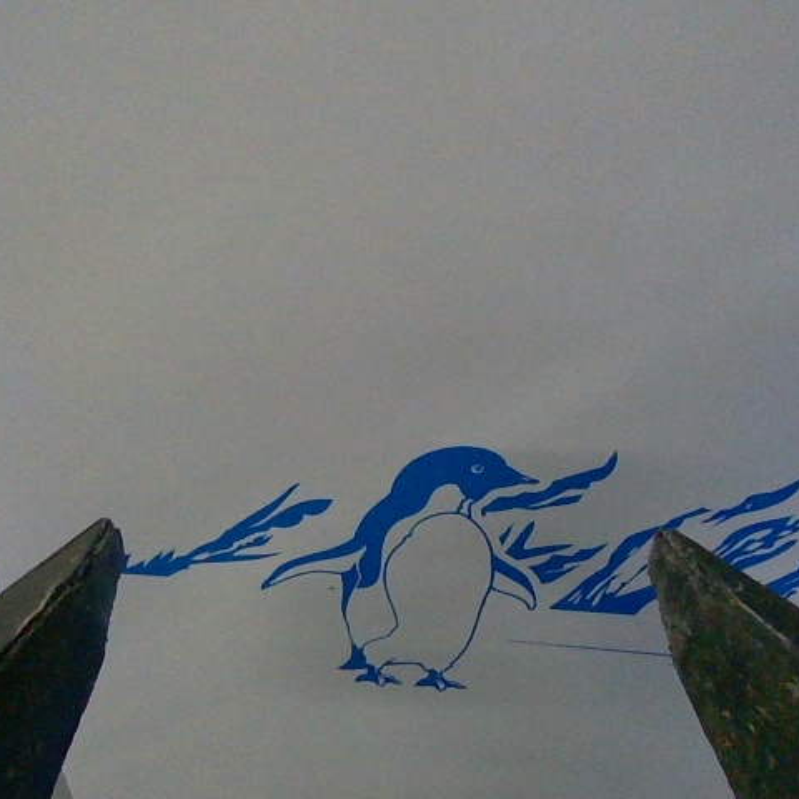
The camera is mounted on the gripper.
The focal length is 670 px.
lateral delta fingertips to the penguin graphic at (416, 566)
1.0 in right
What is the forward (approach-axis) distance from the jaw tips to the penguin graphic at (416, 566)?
About 4.4 in
